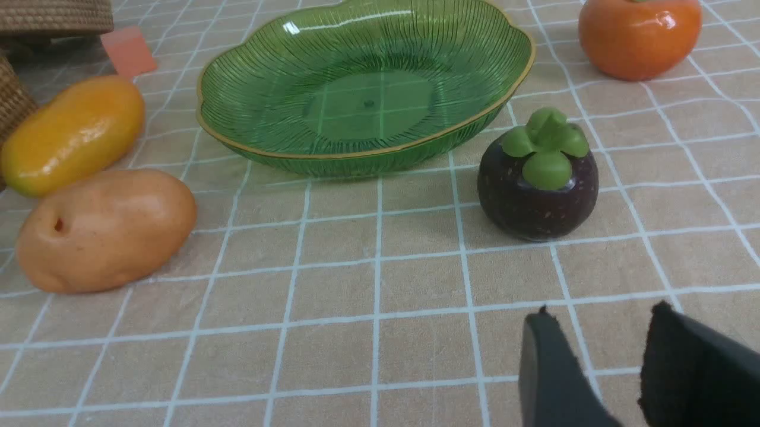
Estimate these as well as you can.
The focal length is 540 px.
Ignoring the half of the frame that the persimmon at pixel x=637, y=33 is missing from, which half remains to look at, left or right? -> right
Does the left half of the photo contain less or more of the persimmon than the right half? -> less
